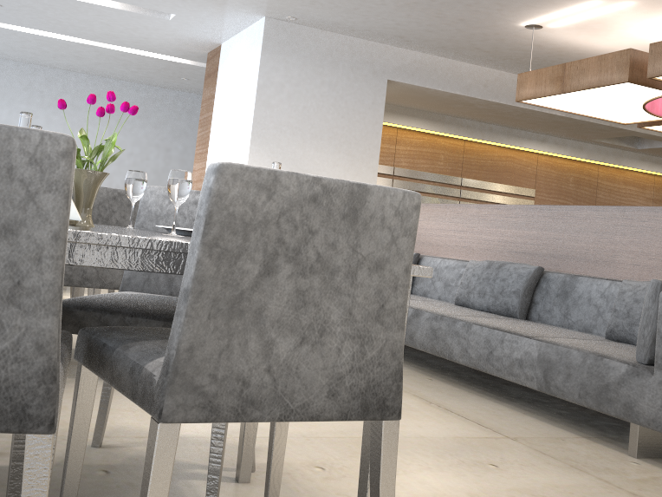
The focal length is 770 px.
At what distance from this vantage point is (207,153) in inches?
301

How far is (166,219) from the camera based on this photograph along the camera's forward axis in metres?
2.18

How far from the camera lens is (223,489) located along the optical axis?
6.64 feet

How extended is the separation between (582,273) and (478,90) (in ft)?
11.6

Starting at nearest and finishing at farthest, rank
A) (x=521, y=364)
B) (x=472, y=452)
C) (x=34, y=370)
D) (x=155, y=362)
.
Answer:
(x=34, y=370), (x=155, y=362), (x=472, y=452), (x=521, y=364)

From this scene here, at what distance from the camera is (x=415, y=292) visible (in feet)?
17.8

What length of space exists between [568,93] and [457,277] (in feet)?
5.49

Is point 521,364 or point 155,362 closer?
point 155,362

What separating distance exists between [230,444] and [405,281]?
135 centimetres

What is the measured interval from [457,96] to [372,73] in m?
1.02

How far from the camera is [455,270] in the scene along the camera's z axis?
5.09 metres

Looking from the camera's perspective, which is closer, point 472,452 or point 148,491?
point 148,491

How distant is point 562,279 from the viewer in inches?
166

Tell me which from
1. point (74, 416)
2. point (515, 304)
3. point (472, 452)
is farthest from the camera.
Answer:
point (515, 304)

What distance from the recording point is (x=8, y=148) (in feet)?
3.01

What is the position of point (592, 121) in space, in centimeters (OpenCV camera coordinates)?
(273, -133, 803)

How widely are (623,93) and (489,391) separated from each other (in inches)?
103

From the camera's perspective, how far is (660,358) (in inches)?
110

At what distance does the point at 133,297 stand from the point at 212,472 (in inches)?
18.4

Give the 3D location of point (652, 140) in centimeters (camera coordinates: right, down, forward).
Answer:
(388, -131, 929)

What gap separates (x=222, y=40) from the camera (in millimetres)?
7447

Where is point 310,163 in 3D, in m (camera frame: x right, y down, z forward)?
(-0.18, -0.75, 6.70)

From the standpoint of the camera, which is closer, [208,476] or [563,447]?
[208,476]
